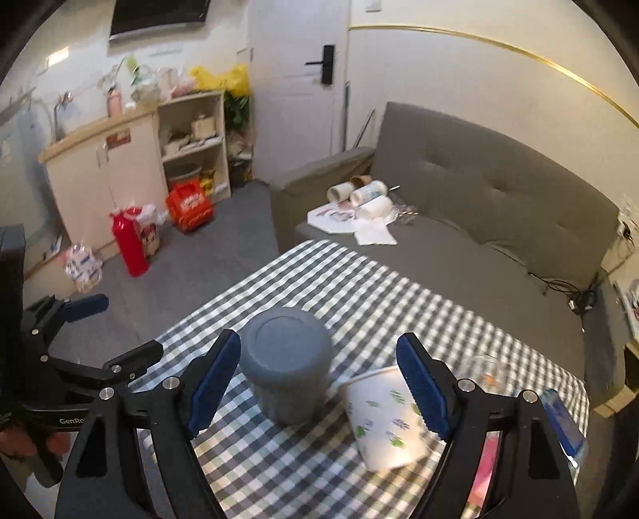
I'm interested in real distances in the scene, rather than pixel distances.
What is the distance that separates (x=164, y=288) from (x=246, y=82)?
1496 mm

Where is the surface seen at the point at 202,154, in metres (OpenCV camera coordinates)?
(-0.865, -0.845, 1.542)

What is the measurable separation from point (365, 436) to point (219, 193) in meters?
1.823

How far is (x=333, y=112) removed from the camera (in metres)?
1.203

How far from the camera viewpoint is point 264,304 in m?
0.311

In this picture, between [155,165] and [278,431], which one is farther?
[155,165]

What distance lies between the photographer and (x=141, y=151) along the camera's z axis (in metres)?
1.006

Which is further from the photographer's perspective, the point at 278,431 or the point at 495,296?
the point at 495,296

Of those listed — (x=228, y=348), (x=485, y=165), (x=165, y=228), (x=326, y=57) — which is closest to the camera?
(x=228, y=348)

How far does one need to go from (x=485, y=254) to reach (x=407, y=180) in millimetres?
457

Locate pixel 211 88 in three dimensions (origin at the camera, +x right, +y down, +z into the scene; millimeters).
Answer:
(-751, -1253, 1255)

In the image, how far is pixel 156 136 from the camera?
103.3cm

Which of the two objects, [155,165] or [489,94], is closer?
[489,94]

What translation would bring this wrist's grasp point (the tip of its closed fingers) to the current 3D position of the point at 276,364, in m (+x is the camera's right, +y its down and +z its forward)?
(-0.028, 0.024, 0.016)

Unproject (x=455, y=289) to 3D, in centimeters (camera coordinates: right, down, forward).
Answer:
(40.0, 6.3, 64.7)

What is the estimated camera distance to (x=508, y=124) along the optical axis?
0.655m

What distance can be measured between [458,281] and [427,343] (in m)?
0.499

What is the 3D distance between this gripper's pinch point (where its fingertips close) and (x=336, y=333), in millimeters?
162

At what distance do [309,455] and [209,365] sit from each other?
170 mm

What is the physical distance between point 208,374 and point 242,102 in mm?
1927

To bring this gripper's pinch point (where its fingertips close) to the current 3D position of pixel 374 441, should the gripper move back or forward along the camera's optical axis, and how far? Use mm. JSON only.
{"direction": "forward", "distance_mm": 20}

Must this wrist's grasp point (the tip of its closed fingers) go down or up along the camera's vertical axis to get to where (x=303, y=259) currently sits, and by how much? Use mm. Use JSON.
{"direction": "up", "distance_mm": 50}

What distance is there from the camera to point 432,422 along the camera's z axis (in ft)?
0.208

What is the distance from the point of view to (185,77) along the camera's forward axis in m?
1.064

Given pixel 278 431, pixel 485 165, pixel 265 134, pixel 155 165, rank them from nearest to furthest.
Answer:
pixel 278 431 < pixel 485 165 < pixel 155 165 < pixel 265 134

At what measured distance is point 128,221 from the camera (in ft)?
2.940

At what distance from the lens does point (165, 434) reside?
4.4 centimetres
